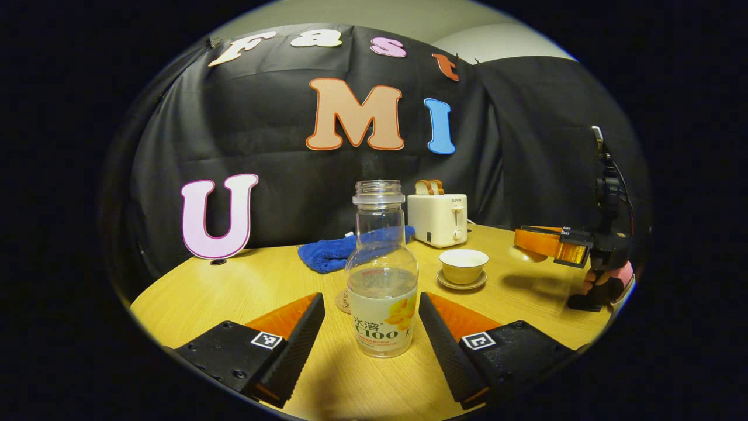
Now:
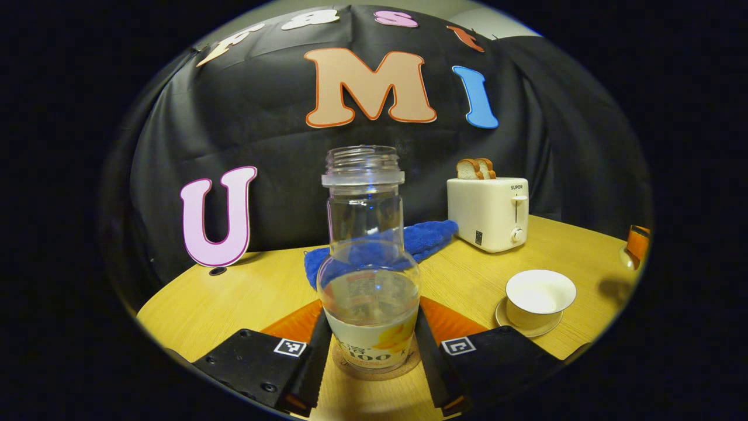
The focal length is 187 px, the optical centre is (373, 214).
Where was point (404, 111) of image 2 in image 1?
[379, 141]
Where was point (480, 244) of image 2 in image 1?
[430, 241]
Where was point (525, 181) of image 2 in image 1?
[463, 196]
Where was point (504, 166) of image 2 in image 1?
[457, 183]
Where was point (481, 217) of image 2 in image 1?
[430, 222]
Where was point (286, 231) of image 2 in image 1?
[278, 230]
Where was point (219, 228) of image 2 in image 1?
[218, 225]
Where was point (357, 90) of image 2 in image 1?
[347, 120]
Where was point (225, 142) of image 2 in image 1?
[231, 149]
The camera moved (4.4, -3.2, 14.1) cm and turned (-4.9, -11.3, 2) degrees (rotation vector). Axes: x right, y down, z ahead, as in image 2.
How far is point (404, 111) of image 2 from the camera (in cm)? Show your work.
Same point in image 1: (379, 141)
Lens distortion: too large to triangulate
Depth by eye ≈ 43.9 cm
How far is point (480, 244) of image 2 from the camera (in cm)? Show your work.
Same point in image 1: (430, 241)
Lens distortion: too large to triangulate
Depth by eye ≈ 33.6 cm
